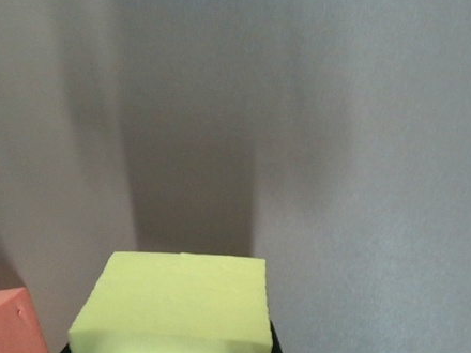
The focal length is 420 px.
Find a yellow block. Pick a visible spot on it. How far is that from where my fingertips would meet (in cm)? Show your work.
Where the fingertips would meet: at (178, 352), depth ~ 16.4 cm
Yellow block: at (171, 341), depth ~ 12.3 cm
Forward = object depth - fingertip depth = 12.3 - 16.4 = -4.1 cm
Right of the fingertips ~ 0.1 cm
Down from the fingertips ~ -1.9 cm
Straight-line distance = sqrt(forward**2 + right**2 + down**2) = sqrt((-4.1)**2 + 0.1**2 + (-1.9)**2) = 4.5 cm
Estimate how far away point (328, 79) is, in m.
0.197
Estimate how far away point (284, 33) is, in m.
0.197
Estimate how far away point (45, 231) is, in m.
0.258
